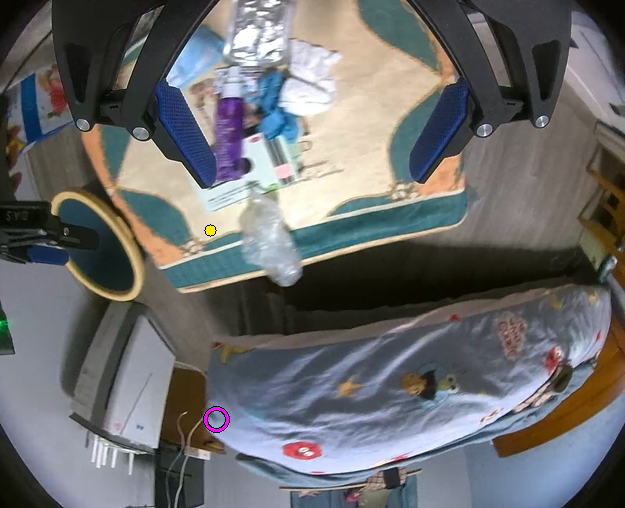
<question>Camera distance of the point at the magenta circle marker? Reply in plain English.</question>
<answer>35.2cm, roughly.</answer>
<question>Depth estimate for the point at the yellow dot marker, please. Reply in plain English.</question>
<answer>Approximately 33.3cm.</answer>
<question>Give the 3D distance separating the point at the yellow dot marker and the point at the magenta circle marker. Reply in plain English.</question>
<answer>It comes to 35.6cm.</answer>
